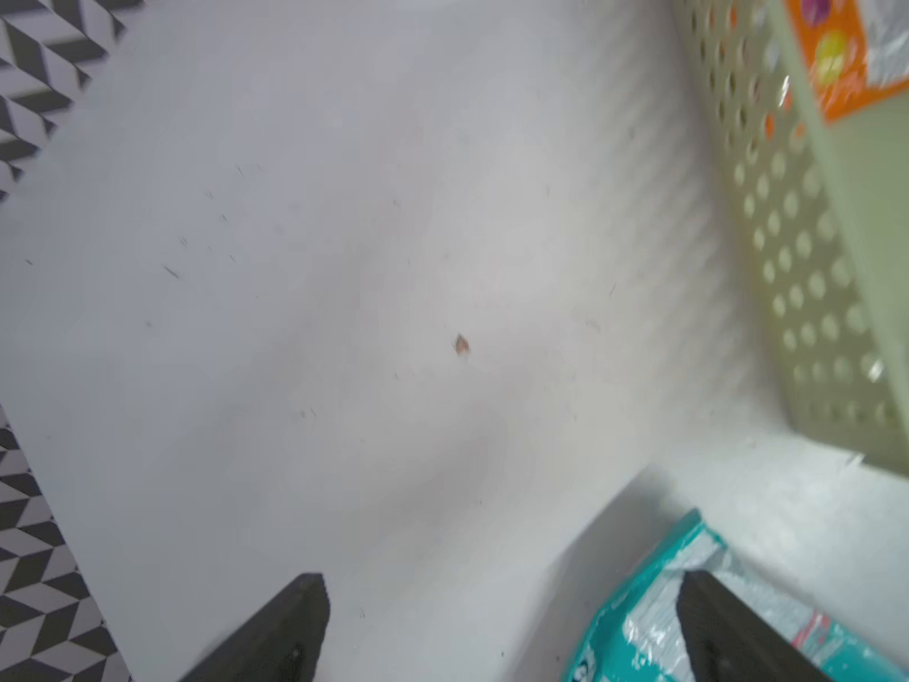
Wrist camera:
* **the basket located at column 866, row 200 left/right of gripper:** right
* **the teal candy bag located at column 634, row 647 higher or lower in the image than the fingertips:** lower
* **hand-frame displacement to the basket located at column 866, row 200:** 179 millimeters right, then 73 millimeters up, then 132 millimeters forward
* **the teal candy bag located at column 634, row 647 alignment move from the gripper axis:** 71 millimeters right, then 105 millimeters down
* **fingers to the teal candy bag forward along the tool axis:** 43 millimeters
